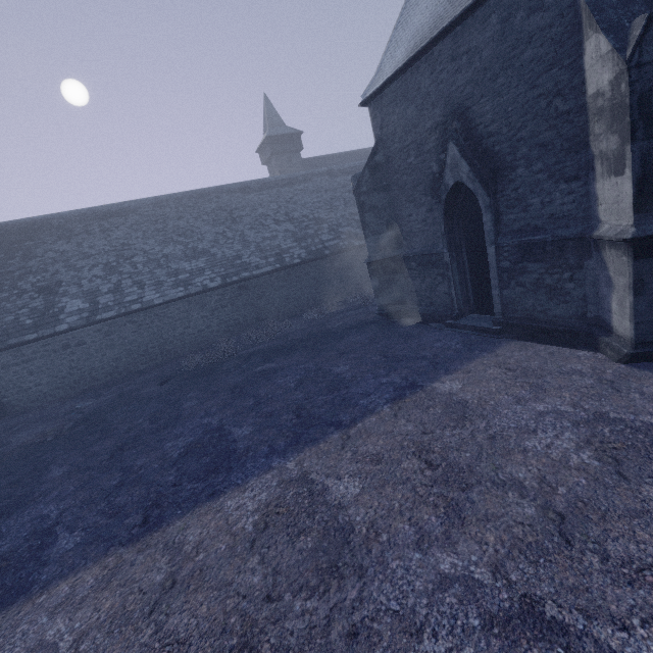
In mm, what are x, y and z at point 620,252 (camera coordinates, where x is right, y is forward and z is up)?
(5110, 5668, 1284)

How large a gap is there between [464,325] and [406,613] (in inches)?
312

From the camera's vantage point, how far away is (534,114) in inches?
271

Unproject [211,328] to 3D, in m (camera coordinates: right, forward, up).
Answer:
(-6.08, 17.28, -0.08)

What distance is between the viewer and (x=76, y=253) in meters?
17.3

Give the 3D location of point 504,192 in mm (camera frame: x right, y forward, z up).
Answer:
(4339, 7957, 3270)

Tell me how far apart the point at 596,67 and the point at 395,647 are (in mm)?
8719

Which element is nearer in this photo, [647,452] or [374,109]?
[647,452]

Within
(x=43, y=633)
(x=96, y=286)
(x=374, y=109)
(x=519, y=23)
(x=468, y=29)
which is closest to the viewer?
(x=43, y=633)

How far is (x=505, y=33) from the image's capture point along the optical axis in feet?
22.5

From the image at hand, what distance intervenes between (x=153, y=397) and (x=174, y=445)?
4.56m

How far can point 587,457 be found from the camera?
14.2ft

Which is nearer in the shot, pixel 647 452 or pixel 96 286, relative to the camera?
pixel 647 452

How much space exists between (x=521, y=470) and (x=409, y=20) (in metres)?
11.7

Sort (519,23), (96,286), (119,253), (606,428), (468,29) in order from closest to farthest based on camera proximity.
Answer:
1. (606,428)
2. (519,23)
3. (468,29)
4. (96,286)
5. (119,253)

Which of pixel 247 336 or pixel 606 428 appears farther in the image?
pixel 247 336

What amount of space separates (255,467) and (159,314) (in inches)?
501

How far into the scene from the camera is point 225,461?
21.1ft

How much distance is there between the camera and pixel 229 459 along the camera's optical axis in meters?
6.47

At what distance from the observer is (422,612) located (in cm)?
312

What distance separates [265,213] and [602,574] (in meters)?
21.7

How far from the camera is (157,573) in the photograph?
4.32 meters

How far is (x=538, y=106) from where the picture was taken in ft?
22.2
